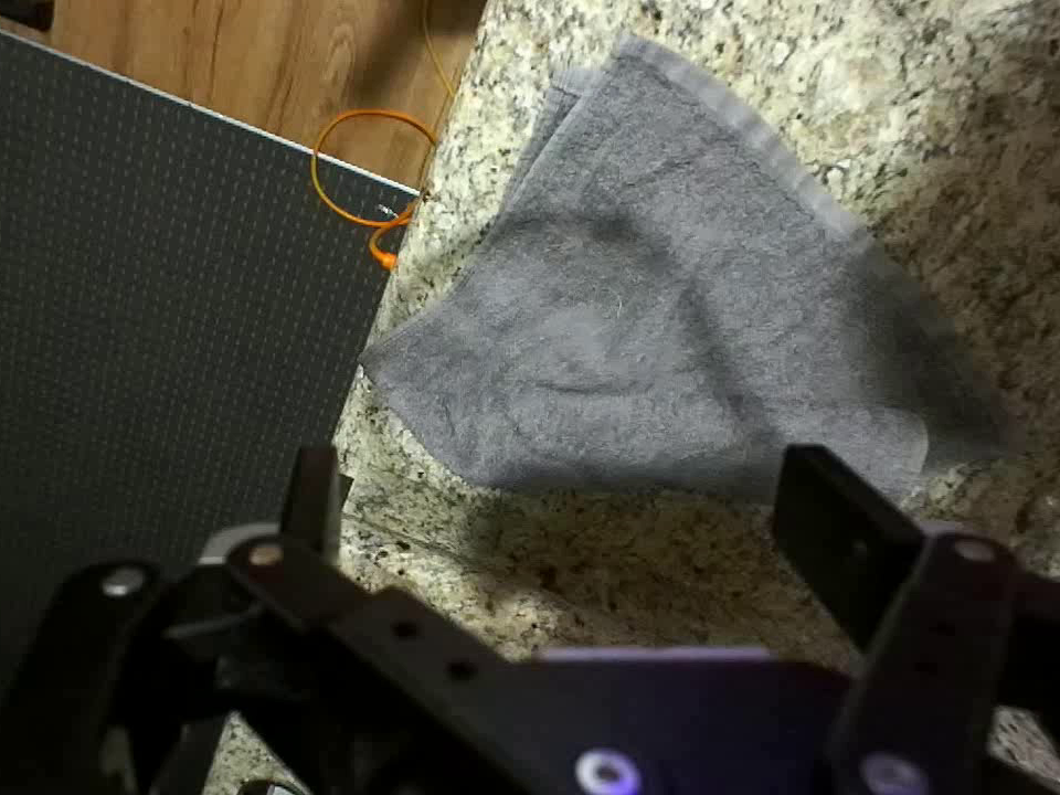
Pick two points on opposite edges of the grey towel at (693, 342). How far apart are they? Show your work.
Actual size ≈ 27.1 cm
Edges: (542, 487), (838, 206)
Size in pixels = √((838 - 542)² + (487 - 206)²) = 408 px
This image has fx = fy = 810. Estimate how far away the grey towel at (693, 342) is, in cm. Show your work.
Depth = focal length × actual size / size in pixels = 810 × 27.1 / 408 = 53.8 cm
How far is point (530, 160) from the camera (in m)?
0.548
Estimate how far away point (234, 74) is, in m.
1.374
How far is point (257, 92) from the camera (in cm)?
138.3
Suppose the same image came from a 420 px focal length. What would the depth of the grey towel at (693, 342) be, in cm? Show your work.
Depth = focal length × actual size / size in pixels = 420 × 27.1 / 408 = 27.9 cm
